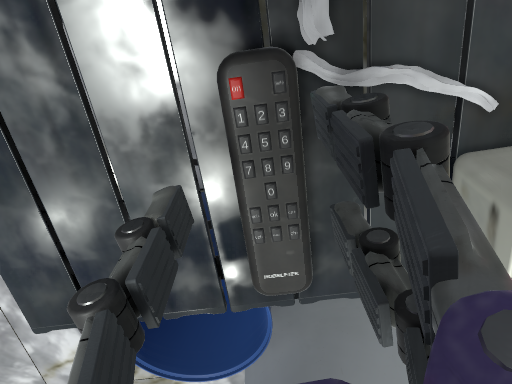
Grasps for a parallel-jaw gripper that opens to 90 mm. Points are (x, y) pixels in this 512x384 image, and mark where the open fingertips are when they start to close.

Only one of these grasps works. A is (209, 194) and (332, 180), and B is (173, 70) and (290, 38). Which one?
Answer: A

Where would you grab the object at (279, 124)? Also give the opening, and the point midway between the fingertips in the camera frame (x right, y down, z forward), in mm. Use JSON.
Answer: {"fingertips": [[220, 191], [322, 178]], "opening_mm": 69, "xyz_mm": [10, -5, 240]}

